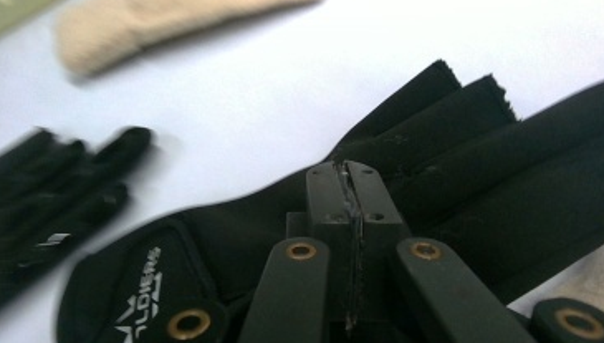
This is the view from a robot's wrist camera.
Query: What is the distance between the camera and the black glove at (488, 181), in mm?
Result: 139 mm, roughly.
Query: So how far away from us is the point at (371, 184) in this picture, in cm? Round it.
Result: The point at (371, 184) sits about 10 cm away.
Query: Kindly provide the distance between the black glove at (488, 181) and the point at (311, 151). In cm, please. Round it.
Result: Approximately 9 cm.
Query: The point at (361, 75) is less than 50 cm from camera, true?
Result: Yes.
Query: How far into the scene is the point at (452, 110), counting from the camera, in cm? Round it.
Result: Estimated at 17 cm.
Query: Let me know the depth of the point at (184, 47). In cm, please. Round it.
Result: Close to 25 cm.
